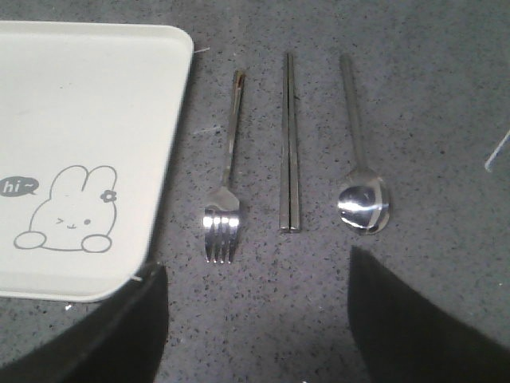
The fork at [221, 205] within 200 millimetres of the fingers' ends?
yep

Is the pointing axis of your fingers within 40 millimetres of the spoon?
nope

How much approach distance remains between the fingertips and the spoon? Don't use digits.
one hundred sixty-five millimetres

